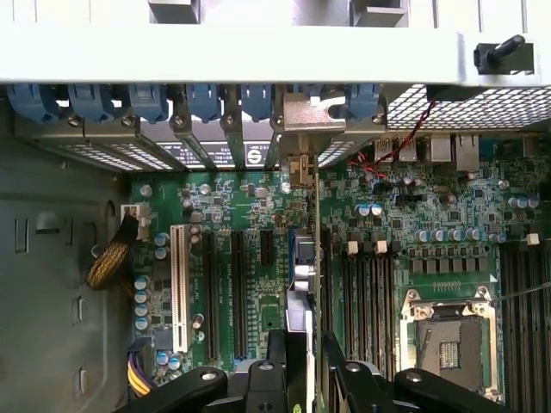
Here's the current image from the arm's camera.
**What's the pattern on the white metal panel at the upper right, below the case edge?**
perforated mesh of small holes

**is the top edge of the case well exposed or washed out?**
washed out, very bright

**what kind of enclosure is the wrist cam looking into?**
an open metal computer case

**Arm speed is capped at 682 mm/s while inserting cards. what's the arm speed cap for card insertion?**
The arm speed is capped at 682 mm/s.

**what depth is the green motherboard at pixel (258, 198) at
Answer in a sentence.**
The camera sees the green motherboard at pixel (258, 198) at a depth of 248 mm.

**What is the distance between the camera and the CPU socket at pixel (448, 335)? Answer in a sentence.**
Looking through the camera, the CPU socket at pixel (448, 335) is about 252 mm away.

